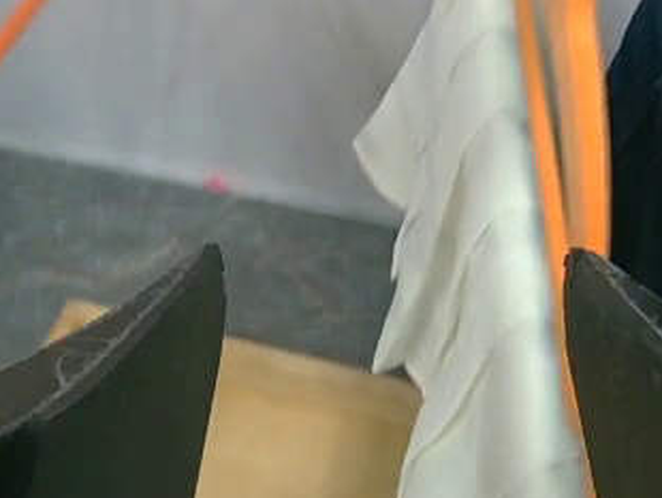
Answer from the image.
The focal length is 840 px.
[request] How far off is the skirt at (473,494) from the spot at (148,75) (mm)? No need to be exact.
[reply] In the real scene, the spot at (148,75) and the skirt at (473,494) are separated by 510mm, point to point.
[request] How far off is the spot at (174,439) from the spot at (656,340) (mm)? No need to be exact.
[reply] In the real scene, the spot at (656,340) and the spot at (174,439) are separated by 66mm, point to point.
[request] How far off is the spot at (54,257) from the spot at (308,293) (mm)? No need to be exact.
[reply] In the real scene, the spot at (308,293) and the spot at (54,257) are separated by 224mm, point to point.
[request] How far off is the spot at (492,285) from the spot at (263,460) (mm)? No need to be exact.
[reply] In the real scene, the spot at (263,460) and the spot at (492,285) are separated by 385mm, point to point.
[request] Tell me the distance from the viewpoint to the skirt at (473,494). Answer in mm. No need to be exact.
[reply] The skirt at (473,494) lies at roughly 278mm from the camera.
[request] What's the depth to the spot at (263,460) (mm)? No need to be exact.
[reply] The distance between the lens and the spot at (263,460) is 624mm.
